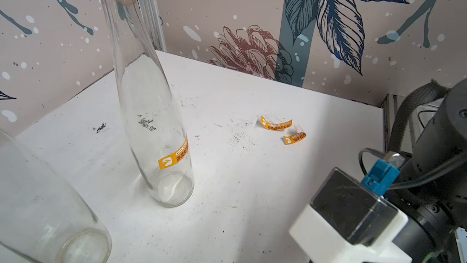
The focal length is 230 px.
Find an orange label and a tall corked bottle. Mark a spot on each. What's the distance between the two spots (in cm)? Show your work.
Orange label: pixel (173, 158), depth ≈ 30.1 cm
Tall corked bottle: pixel (155, 132), depth ≈ 27.2 cm
Offset across the image ≈ 3.2 cm
Depth offset = 30.1 - 27.2 = 2.9 cm
Total distance = √(offset across the image² + depth offset²) = √(3.2² + 2.9²) = 4.3 cm
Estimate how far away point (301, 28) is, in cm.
57.5
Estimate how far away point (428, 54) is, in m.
0.51
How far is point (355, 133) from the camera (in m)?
0.50
